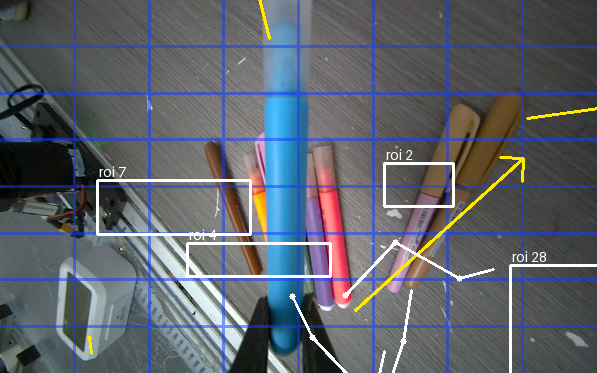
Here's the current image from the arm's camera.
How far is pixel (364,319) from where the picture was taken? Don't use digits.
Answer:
Nineteen centimetres.
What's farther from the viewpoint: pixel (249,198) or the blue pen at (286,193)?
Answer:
Pixel (249,198).
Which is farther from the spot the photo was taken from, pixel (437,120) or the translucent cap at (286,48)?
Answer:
Pixel (437,120).
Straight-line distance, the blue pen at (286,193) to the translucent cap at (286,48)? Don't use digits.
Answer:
Four centimetres.
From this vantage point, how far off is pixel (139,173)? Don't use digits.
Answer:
Twenty-seven centimetres.
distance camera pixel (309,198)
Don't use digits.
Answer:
Eighteen centimetres.
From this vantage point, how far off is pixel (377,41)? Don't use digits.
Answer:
Fifteen centimetres.
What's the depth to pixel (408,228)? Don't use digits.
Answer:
Sixteen centimetres.
